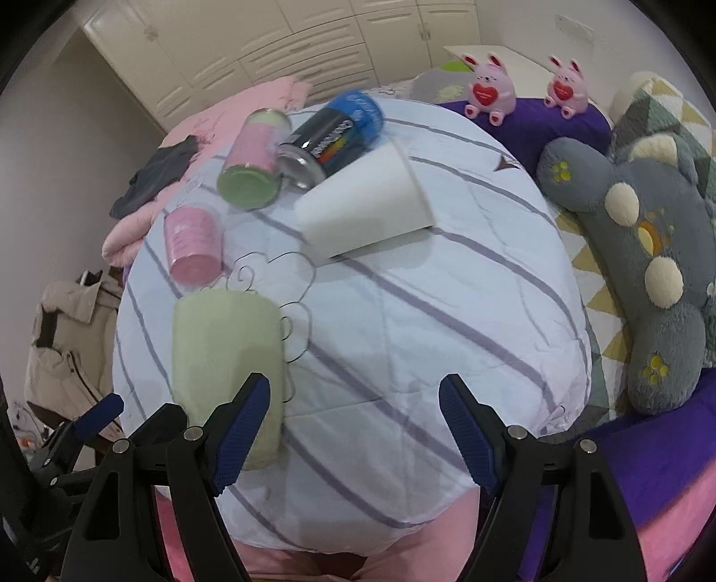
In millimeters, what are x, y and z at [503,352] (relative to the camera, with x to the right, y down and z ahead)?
(93, 28, 151)

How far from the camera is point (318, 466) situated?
155mm

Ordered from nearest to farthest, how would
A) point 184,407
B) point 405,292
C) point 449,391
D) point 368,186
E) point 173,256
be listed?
point 449,391 < point 184,407 < point 368,186 < point 405,292 < point 173,256

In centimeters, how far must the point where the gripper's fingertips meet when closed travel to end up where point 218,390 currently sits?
7.5

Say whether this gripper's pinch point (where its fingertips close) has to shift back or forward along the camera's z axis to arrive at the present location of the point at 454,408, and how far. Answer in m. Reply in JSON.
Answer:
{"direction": "back", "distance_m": 0.034}

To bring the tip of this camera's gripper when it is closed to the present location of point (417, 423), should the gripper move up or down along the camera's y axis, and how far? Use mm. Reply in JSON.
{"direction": "down", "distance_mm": 33}

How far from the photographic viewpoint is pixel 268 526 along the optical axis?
14.5 centimetres

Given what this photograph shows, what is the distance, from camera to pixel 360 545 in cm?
13.4

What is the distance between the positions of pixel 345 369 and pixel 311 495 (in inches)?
3.52

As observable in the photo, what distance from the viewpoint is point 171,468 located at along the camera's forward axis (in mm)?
54

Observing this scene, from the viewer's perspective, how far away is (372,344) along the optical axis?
18.0cm

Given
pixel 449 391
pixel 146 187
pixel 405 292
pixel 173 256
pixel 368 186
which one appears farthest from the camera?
pixel 146 187

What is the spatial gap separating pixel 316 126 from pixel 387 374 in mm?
220

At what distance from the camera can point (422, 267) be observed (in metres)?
0.190

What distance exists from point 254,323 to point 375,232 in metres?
0.098

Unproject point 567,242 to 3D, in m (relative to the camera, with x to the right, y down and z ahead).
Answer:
(0.487, -0.147, 0.474)

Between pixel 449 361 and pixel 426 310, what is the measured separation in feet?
0.120

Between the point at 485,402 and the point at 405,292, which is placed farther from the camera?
the point at 405,292

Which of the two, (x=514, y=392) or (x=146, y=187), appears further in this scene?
(x=146, y=187)

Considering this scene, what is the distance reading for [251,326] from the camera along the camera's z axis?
0.158 metres

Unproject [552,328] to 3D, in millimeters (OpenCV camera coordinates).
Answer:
(133, 14, 149)

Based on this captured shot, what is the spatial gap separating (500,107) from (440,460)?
0.625 metres

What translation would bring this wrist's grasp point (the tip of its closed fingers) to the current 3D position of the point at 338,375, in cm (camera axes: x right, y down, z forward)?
(-1.1, 0.8, 4.8)

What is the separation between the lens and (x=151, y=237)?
1.163 feet

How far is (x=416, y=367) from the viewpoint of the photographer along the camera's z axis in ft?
0.540

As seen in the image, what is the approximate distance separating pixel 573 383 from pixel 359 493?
161mm

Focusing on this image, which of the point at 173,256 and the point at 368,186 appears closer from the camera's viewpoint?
the point at 368,186
